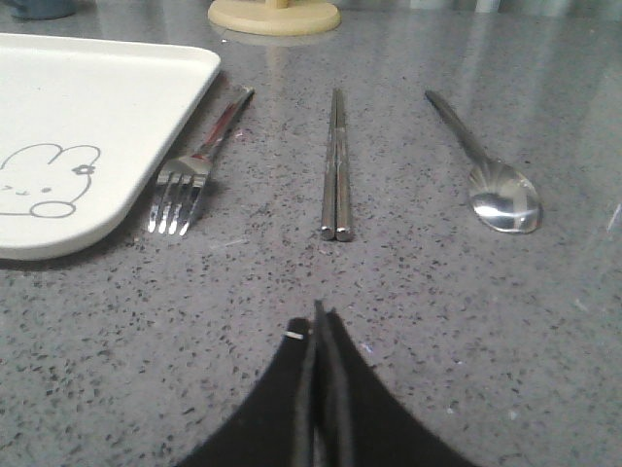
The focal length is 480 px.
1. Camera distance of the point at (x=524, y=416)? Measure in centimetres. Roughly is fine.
About 15 centimetres.
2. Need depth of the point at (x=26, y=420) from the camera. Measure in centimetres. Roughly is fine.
About 14 centimetres.
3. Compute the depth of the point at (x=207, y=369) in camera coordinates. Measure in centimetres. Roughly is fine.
About 16 centimetres.
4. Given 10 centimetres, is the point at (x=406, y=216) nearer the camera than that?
No.
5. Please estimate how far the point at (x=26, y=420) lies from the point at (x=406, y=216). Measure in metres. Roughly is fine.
About 0.18 metres.
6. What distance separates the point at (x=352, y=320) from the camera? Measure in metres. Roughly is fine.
About 0.18 metres.
